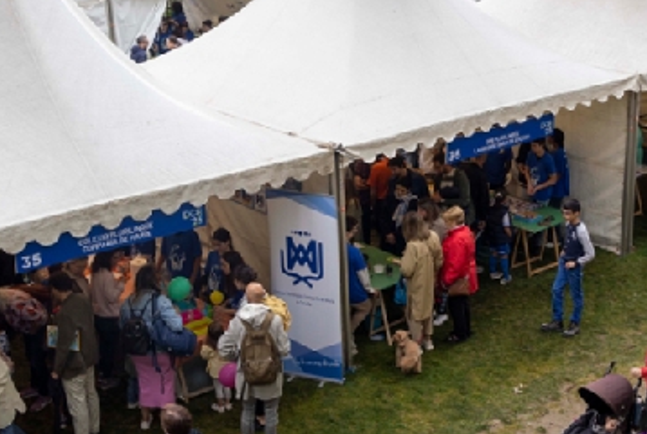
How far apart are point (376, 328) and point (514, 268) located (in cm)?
232

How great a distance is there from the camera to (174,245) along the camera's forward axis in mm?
9662

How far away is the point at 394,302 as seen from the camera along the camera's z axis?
10408mm

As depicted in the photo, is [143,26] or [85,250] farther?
[143,26]

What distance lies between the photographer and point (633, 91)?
11.1 metres

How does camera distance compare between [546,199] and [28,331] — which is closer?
[28,331]

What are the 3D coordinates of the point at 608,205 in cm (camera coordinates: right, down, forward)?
(322, -13, 1164)

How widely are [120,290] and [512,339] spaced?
3.75 meters

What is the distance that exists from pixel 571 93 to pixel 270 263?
3.49m

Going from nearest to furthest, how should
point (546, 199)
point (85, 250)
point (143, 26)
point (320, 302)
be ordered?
point (85, 250) → point (320, 302) → point (546, 199) → point (143, 26)

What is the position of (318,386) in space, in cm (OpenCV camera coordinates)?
(-4, 148, 892)

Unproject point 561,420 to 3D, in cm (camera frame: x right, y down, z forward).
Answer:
(191, 163, 824)

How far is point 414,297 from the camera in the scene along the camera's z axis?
29.7 ft

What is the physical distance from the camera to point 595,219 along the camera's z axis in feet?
38.7

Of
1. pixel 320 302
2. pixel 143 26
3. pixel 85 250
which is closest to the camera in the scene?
pixel 85 250

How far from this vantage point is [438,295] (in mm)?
9949

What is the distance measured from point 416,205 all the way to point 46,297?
12.4 feet

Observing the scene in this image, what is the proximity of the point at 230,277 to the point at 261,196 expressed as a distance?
1.35 meters

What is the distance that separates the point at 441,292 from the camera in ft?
31.6

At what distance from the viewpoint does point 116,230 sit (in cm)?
771

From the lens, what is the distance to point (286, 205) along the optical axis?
890 centimetres

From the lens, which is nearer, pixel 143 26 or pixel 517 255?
pixel 517 255

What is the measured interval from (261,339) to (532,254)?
535 cm
